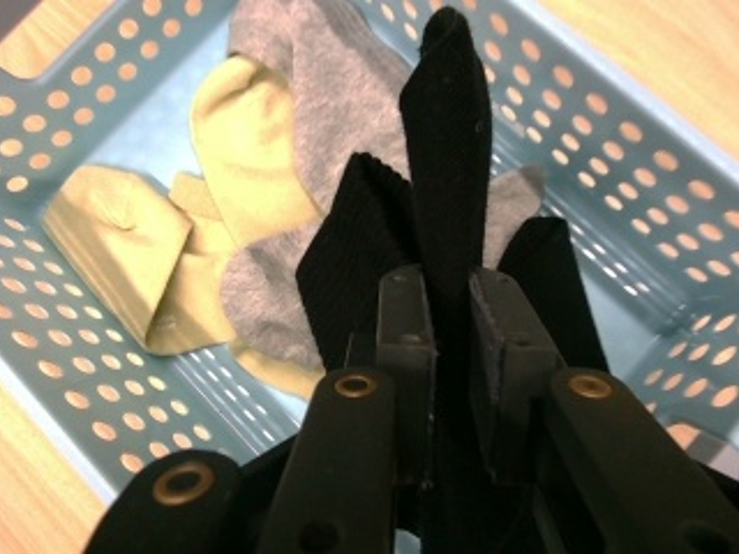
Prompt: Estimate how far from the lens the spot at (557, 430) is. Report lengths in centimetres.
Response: 6.4 centimetres, roughly.

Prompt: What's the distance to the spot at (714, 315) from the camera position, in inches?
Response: Roughly 7.5 inches from the viewpoint.

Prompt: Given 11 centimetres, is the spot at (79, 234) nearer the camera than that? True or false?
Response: false

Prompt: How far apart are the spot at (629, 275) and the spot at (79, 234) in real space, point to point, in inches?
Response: Straight line: 10.2 inches.

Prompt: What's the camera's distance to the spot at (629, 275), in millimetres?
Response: I'd say 220 millimetres.

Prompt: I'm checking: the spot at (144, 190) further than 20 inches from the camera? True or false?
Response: false

